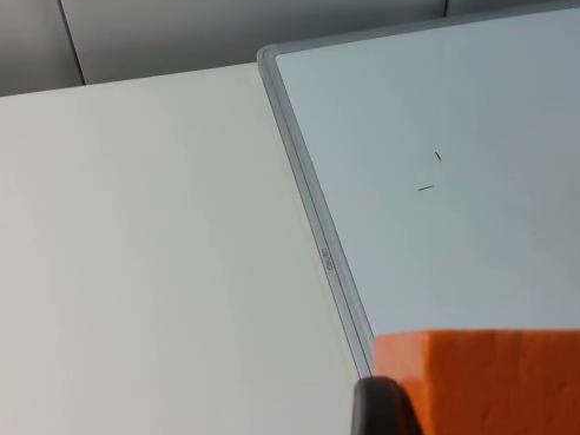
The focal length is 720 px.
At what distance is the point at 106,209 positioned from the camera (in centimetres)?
59.5

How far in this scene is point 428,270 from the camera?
53.1 centimetres

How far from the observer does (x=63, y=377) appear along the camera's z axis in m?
0.485

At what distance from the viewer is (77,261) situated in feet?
1.827

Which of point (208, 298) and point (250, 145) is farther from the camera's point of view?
point (250, 145)

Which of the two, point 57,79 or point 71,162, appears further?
point 57,79

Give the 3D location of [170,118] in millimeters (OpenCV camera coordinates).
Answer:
(-112, -93, 677)

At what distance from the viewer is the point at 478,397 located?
0.343ft

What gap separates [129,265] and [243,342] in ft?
0.380

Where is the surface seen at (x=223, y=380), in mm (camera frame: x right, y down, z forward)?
(-44, 108, 479)

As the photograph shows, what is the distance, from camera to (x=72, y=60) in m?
0.755

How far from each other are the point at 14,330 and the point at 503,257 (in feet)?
1.170

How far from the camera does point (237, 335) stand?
0.503 metres

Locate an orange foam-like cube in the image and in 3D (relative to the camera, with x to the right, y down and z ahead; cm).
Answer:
(529, 410), at (3.4, 2.8, 10.4)

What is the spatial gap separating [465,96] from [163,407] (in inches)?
15.64

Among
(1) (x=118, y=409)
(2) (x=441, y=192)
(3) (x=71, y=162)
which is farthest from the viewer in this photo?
(3) (x=71, y=162)

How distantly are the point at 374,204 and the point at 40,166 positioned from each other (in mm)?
293

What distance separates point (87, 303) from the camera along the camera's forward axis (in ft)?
1.730
